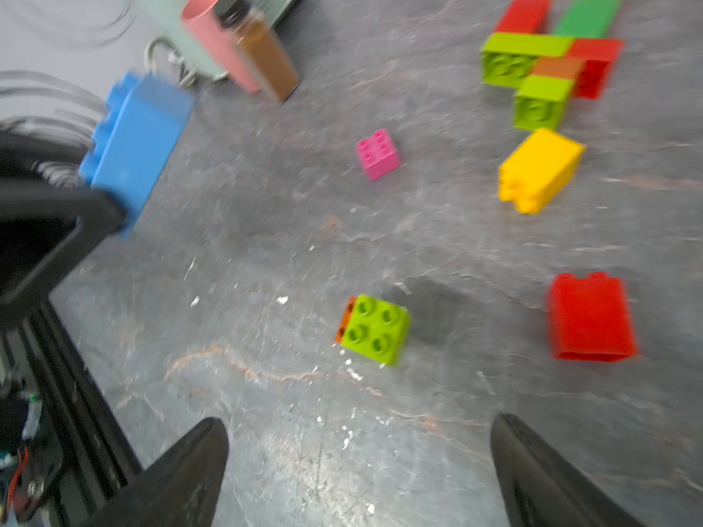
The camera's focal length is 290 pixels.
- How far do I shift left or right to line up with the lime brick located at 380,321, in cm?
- 1.1 cm right
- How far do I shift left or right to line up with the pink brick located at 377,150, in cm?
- 1.5 cm right
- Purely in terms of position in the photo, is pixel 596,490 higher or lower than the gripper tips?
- Lower
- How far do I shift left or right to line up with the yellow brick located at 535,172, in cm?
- 11.7 cm right
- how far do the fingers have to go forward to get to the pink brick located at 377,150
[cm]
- About 22.8 cm
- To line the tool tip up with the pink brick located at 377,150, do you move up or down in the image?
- Up
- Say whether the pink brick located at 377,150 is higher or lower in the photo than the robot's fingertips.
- Higher
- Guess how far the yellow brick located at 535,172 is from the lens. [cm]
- About 19.8 cm
